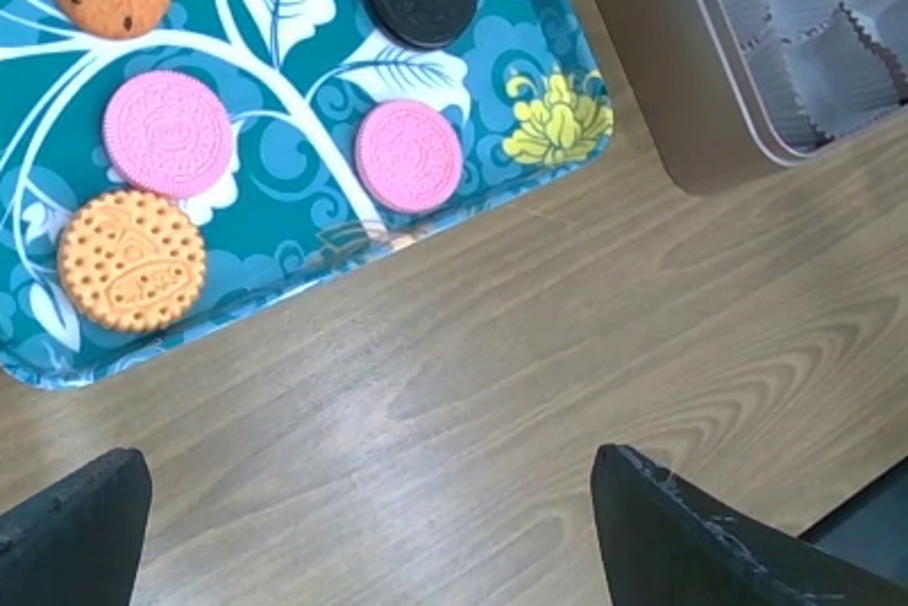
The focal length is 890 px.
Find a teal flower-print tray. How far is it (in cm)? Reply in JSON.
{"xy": [282, 230], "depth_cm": 32.6}
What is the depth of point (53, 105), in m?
0.297
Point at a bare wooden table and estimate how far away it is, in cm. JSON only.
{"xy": [393, 402], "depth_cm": 34.2}
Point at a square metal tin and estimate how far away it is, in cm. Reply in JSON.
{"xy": [636, 17], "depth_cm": 38.2}
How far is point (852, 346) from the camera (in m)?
0.443
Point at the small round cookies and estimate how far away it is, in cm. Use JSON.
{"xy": [169, 130], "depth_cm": 30.7}
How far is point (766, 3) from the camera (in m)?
0.393
